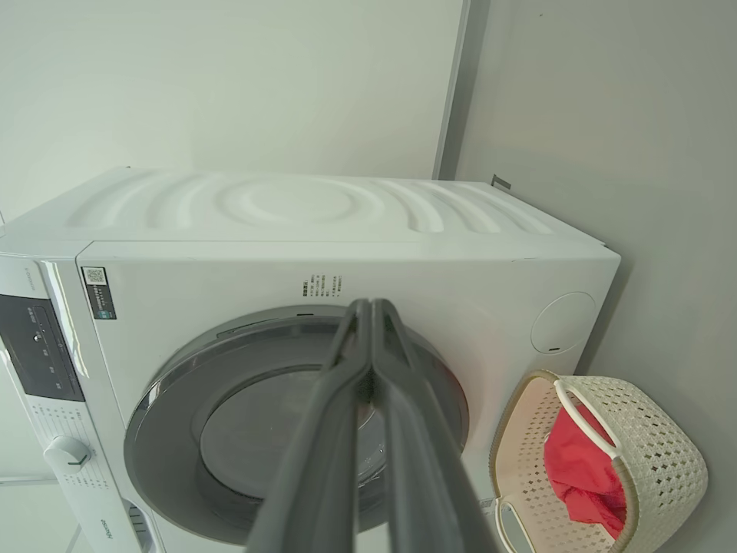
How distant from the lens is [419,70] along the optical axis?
826 mm

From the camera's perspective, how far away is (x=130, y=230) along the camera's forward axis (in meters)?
0.387

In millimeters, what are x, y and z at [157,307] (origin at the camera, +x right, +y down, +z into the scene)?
(-210, 31, 368)

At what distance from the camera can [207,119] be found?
0.796 m

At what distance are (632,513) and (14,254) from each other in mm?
606

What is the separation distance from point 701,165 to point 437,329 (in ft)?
1.113

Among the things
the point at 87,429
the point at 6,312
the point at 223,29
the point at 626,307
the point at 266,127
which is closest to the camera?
the point at 6,312

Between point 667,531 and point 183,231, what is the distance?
56.4 cm

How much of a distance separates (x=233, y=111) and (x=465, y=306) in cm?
66.2

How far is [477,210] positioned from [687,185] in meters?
0.238

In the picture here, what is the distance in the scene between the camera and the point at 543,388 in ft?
1.687

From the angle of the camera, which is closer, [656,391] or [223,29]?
[656,391]

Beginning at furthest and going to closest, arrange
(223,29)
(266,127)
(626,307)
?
(266,127) > (223,29) > (626,307)

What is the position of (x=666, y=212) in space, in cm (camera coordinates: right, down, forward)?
(35.6, -7.7, 45.4)

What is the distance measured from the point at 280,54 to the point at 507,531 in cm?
93.1

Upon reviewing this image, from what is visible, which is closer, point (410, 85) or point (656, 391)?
point (656, 391)

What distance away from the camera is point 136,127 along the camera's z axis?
2.539 feet

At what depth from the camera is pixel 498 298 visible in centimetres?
45.6

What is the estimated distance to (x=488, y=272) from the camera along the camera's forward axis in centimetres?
43.5

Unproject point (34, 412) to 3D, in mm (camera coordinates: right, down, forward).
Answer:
(-379, 154, 405)

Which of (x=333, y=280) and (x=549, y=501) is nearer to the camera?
(x=333, y=280)

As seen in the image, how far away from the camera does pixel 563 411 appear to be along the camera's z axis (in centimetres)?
49.4

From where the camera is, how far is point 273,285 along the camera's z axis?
386 mm
